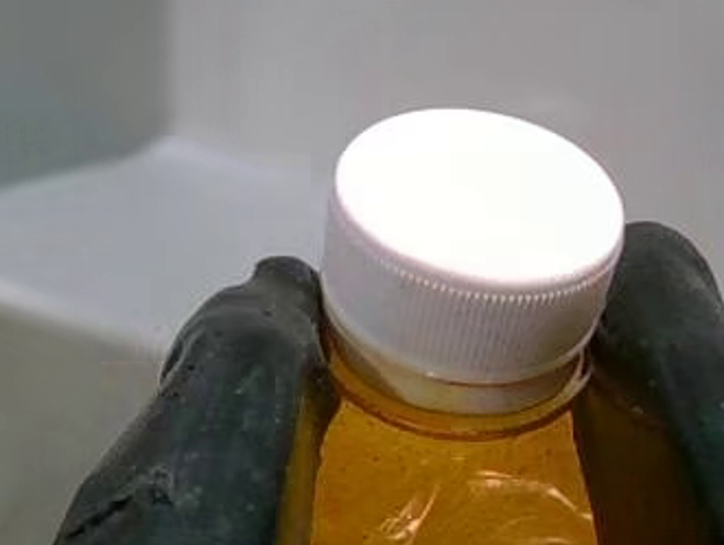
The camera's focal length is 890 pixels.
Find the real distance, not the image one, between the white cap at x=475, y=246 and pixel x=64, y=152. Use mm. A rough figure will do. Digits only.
194
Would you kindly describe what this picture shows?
Two dark gripper fingers are holding an amber-coloured bottle with a ridged white cap in front of a plain, pale background.
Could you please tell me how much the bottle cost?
Sorry, the photo can't show that.
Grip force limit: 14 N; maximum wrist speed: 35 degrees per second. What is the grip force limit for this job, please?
It is 14 N.
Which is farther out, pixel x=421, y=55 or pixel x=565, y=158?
pixel x=421, y=55
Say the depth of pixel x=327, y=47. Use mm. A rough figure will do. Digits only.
212
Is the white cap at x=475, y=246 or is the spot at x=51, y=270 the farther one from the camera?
spot at x=51, y=270
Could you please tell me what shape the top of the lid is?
The top of the lid is round and flat.
